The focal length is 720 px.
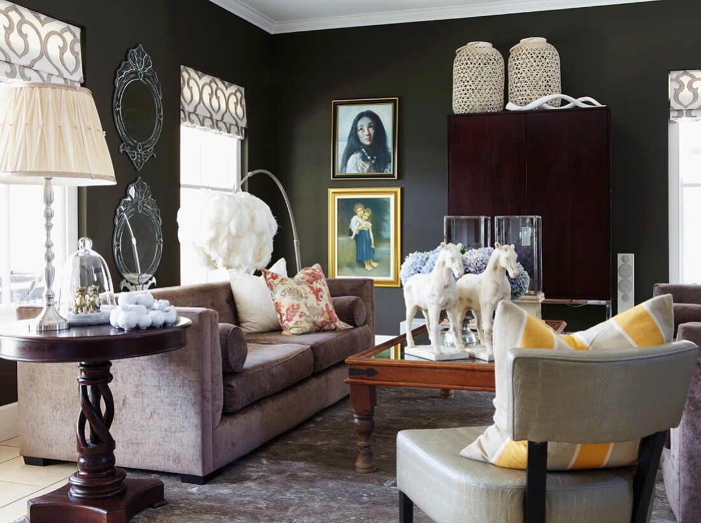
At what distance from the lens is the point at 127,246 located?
476 centimetres

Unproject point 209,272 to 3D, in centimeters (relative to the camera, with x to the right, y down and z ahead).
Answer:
(-113, 9, 574)

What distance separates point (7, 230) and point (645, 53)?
496 centimetres

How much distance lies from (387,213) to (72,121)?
4.11m

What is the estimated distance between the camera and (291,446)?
12.1ft

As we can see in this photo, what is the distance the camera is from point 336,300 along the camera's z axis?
16.5ft

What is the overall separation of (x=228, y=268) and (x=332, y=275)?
2.03 m

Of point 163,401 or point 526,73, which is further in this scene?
point 526,73

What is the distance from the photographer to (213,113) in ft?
19.1

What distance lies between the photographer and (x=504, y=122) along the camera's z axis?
5738mm

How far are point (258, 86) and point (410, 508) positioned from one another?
510 centimetres

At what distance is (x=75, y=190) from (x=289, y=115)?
2862 millimetres

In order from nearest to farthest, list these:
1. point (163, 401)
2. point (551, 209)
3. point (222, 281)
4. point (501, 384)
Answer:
point (501, 384) < point (163, 401) < point (222, 281) < point (551, 209)

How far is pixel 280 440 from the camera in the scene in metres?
3.79

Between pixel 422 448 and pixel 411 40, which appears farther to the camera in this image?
pixel 411 40

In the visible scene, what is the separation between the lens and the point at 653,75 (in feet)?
19.3

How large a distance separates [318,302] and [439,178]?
7.43 ft

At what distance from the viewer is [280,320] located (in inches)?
180

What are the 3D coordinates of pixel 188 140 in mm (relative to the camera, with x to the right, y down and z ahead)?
(-1279, -958, 5695)

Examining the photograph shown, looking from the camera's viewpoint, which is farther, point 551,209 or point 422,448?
point 551,209

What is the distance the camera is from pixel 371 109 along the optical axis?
6.57 meters

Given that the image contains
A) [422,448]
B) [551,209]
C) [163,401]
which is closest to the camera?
[422,448]

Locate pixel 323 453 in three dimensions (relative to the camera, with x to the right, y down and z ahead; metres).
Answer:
(-0.13, 0.95, 3.55)
